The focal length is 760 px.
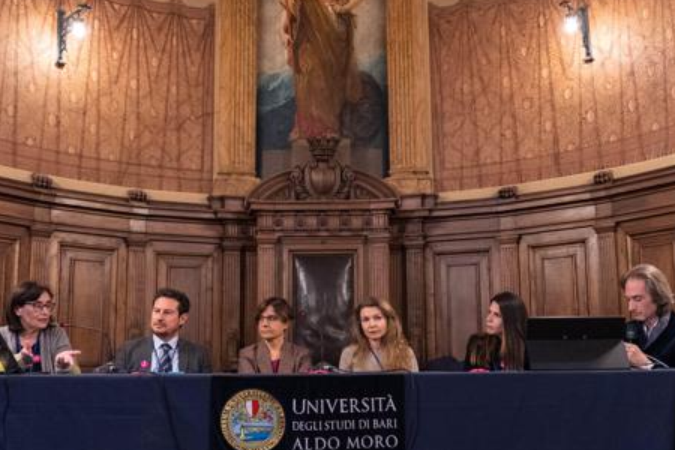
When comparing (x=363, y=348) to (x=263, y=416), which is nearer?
(x=263, y=416)

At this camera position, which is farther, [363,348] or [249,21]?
[249,21]

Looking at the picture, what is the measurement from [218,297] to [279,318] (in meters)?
4.23

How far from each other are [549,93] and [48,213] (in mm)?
5475

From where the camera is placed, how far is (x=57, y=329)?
4276 mm

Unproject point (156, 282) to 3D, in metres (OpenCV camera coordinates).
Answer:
(-1.98, 0.63, 8.31)

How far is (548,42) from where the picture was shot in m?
8.50

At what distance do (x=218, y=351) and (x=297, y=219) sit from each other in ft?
5.53

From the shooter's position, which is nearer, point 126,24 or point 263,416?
point 263,416

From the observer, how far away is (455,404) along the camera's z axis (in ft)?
10.4

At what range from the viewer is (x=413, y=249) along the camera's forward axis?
8.58 meters

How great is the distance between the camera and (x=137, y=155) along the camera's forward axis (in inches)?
337

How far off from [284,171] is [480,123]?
230 cm

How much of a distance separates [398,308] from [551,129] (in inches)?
101

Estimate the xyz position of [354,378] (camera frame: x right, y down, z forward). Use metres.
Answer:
(0.07, 0.65, 3.20)

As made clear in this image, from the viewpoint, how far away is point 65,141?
8.16m

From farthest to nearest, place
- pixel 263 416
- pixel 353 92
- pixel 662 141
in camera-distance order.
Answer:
pixel 353 92 > pixel 662 141 > pixel 263 416

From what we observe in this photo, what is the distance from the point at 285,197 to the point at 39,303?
461 cm

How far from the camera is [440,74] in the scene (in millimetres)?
9001

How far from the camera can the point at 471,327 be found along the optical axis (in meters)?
8.36

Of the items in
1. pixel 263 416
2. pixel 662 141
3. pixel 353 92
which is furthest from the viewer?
pixel 353 92

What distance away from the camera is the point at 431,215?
8.57 metres

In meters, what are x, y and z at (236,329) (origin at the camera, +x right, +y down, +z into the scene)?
(-1.11, 1.15, 8.34)
